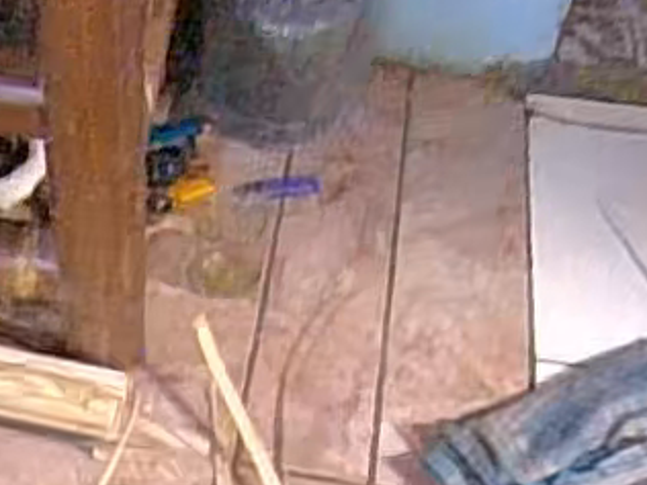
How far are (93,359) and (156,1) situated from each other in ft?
1.098

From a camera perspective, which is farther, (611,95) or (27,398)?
(611,95)

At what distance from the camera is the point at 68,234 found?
0.966 m

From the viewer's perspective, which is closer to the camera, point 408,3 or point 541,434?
point 541,434

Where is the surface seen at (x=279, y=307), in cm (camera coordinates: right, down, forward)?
(-4.4, 6.5, 113.3)

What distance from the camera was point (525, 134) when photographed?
1336mm

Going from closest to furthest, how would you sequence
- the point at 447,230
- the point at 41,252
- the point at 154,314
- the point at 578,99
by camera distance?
the point at 41,252 → the point at 154,314 → the point at 447,230 → the point at 578,99

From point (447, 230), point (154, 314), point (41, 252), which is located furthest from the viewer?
point (447, 230)

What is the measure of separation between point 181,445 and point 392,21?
0.575m

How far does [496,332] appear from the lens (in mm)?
1144

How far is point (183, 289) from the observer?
3.777 ft

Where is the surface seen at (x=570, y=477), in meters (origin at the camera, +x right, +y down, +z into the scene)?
(0.210, 0.203, 1.012)

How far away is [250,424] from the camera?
1026 mm

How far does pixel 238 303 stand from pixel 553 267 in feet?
1.059

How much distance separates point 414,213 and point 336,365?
222 mm

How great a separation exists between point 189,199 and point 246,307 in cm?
16.7

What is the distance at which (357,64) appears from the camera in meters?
1.339

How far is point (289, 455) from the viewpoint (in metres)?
1.032

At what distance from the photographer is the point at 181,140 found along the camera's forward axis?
1.259 metres

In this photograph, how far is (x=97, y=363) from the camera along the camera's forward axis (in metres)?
1.044

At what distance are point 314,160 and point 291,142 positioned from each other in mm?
33

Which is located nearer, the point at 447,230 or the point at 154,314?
the point at 154,314

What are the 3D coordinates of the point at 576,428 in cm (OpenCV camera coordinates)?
(22.3, 16.8, 105.7)
